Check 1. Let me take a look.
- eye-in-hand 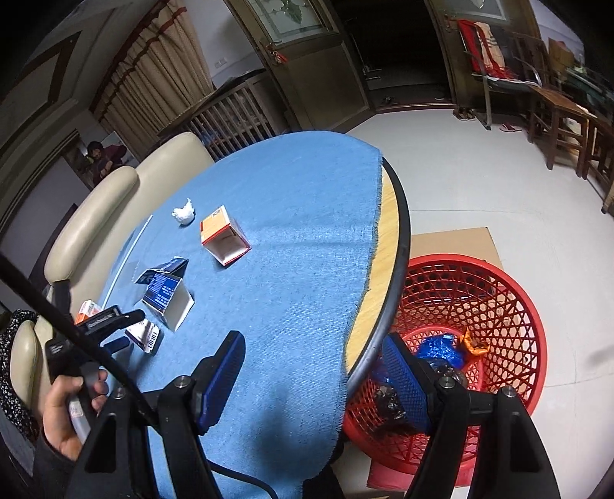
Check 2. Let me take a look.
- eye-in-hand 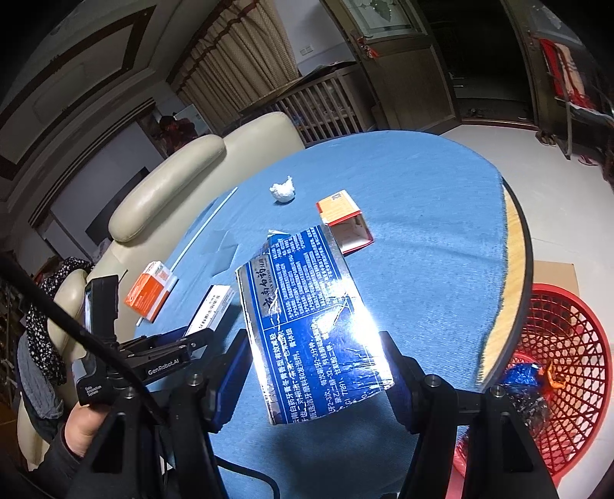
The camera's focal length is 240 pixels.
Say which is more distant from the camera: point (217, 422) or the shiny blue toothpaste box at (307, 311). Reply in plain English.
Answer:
The shiny blue toothpaste box at (307, 311).
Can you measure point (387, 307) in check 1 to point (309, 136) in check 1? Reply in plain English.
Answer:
They're about 48.4cm apart.
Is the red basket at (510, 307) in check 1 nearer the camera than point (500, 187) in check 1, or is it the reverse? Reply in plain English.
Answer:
Going with the red basket at (510, 307) in check 1.
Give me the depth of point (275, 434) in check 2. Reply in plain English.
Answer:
Somewhere near 18.3cm.
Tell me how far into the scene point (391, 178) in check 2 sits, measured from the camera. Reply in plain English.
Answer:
Roughly 37.8cm from the viewpoint.
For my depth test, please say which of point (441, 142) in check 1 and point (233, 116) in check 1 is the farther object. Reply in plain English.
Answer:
point (233, 116) in check 1
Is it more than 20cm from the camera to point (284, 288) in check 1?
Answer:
yes
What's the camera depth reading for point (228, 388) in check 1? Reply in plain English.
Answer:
I'd say 8.7cm.
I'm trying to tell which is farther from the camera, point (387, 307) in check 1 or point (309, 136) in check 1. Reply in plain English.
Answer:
I think point (309, 136) in check 1.
